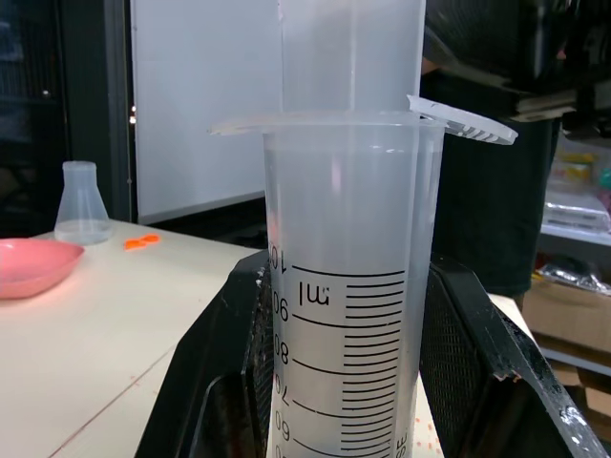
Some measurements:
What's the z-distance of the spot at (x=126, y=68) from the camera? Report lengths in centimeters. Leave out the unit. 97.0
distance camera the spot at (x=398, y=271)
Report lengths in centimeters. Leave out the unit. 7.4
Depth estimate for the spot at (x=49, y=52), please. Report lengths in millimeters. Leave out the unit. 962
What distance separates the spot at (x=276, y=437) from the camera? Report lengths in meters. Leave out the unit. 0.091
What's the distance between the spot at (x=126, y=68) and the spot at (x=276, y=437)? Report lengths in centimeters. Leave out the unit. 109.6
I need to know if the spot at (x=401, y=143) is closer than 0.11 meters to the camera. yes
